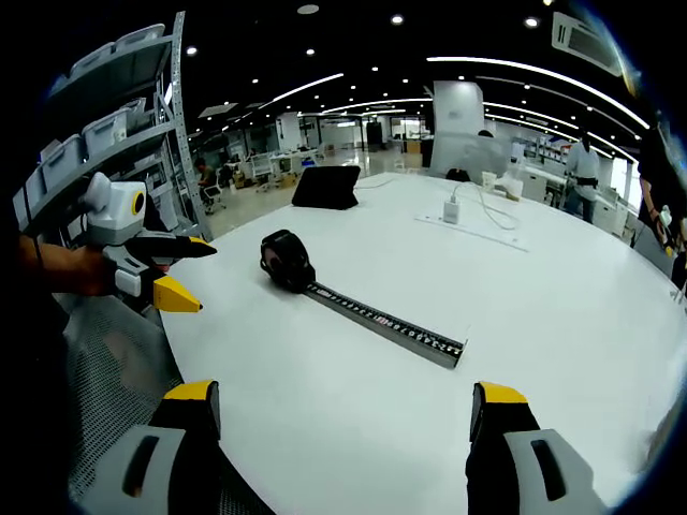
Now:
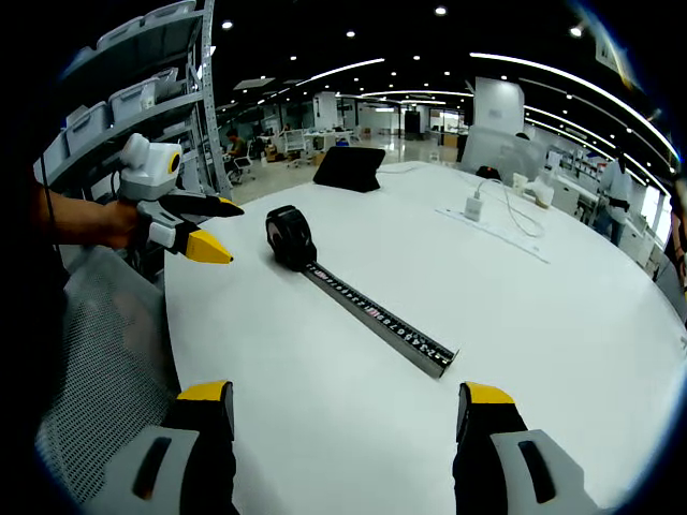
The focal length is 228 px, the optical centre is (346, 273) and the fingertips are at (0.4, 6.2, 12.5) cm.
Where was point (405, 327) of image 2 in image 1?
[414, 329]
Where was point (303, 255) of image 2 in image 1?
[302, 277]
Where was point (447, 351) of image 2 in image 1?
[456, 343]
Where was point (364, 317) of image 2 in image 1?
[374, 326]
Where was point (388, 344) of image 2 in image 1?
[401, 347]
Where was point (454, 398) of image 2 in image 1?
[468, 397]
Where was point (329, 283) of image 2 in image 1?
[333, 300]
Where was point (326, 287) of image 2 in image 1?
[331, 303]
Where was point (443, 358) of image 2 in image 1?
[455, 350]
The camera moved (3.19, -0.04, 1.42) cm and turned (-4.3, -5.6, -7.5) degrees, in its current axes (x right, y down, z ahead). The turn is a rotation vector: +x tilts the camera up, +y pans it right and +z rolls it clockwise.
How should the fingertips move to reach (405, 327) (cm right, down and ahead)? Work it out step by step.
Same point in image 1: (414, 329)
Lens distortion: small
Corrected for the turn = (414, 329) rotated by (4.3, 5.6, 7.5) degrees = (431, 323)
Disparity in x = 431 - 405 = 26 px
Pixels from centre = 431 - 346 = 85 px
Depth = (focal length × move right - pixels from centre × move ahead) / disparity = (228 × 3.19 - 85 × 1.42) / 26 = (727.32 - 120.7) / 26 = 606.62 / 26 = 23.3 cm
Right of the camera ≈ 6.2 cm
Down from the camera ≈ 5.8 cm
From the fingertips = (right, down, depth) - fingertips = (6.2, 5.8, 23.3) - (0.4, 6.2, 12.5) = (5.8, -0.4, 10.8) cm
Between the fingers? no
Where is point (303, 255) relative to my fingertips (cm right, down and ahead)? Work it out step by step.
Same point in image 1: (302, 277)
Lens distortion: small
Corrected for the turn = (302, 277) rotated by (4.3, 5.6, 7.5) degrees = (326, 256)
Disparity in x = 326 - 303 = 23 px
Pixels from centre = 326 - 346 = -20 px
Depth = (focal length × move right - pixels from centre × move ahead) / disparity = (228 × 3.19 - (-20) × 1.42) / 23 = (727.32 - (-28.4)) / 23 = 755.72 / 23 = 32.9 cm
Right of the camera ≈ -6.4 cm
Down from the camera ≈ -2.7 cm
From the fingertips = (right, down, depth) - fingertips = (-6.4, -2.7, 32.9) - (0.4, 6.2, 12.5) = (-6.8, -8.9, 20.4) cm
Between the fingers? no
